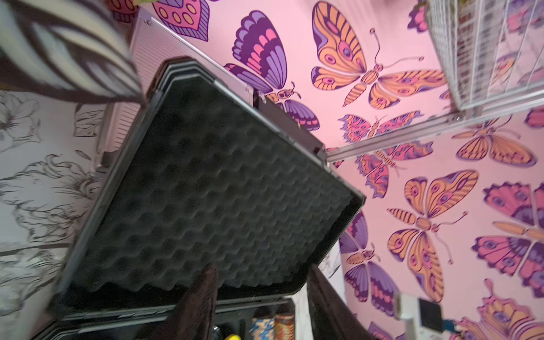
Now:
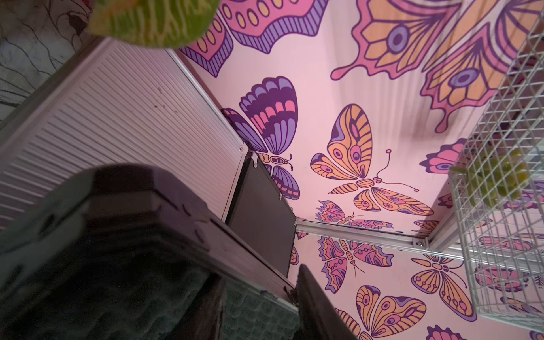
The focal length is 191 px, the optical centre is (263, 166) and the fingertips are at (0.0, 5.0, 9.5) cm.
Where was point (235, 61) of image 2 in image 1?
[215, 18]
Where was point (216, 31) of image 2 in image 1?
[192, 1]
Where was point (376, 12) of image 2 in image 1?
out of view
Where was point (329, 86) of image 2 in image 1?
out of view
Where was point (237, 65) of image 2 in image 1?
[217, 21]
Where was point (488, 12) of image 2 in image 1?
out of view
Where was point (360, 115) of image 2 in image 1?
[329, 8]
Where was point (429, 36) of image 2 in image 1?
out of view
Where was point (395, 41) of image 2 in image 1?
out of view
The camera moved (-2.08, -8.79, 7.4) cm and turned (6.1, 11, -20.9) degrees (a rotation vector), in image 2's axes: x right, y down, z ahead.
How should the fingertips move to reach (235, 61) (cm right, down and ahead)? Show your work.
In image 1: (215, 18)
Lens distortion: small, but non-square pixels can throw off triangulation
Estimated depth ≈ 24.1 cm
Right of the camera ≈ -3.4 cm
Down from the camera ≈ -12.4 cm
Offset = (right, down, depth) - fingertips = (-3.4, -12.4, 24.1) - (0.0, 5.0, 9.5) = (-3.4, -17.4, 14.6) cm
If I closed now, would that point be between the fingertips? no
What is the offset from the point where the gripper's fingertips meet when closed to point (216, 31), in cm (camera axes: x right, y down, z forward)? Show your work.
In image 1: (192, 1)
Lens distortion: small, but non-square pixels can throw off triangulation
Estimated depth ≈ 21.6 cm
Right of the camera ≈ -5.3 cm
Down from the camera ≈ -14.3 cm
Offset = (right, down, depth) - fingertips = (-5.3, -14.3, 21.6) - (0.0, 5.0, 9.5) = (-5.3, -19.3, 12.1) cm
If I closed now, would that point be between the fingertips? no
